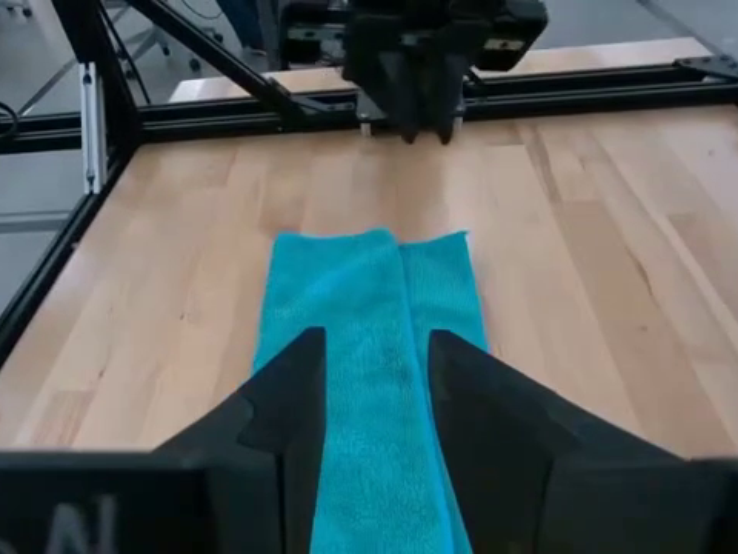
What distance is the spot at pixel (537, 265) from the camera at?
approximately 434mm
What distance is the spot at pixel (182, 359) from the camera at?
approximately 380mm
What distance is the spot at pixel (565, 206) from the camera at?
approximately 488mm
